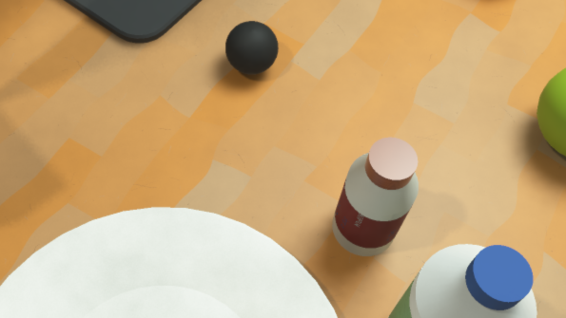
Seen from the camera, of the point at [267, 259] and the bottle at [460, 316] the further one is the point at [267, 259].
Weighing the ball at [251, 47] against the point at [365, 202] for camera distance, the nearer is the point at [365, 202].
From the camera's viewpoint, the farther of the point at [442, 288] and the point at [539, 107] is the point at [539, 107].
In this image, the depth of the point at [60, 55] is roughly 56.9 centimetres.
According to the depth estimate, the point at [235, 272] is 47.8 centimetres from the camera.
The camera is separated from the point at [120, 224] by 48.2 centimetres.
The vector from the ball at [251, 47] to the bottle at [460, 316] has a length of 26.8 centimetres.
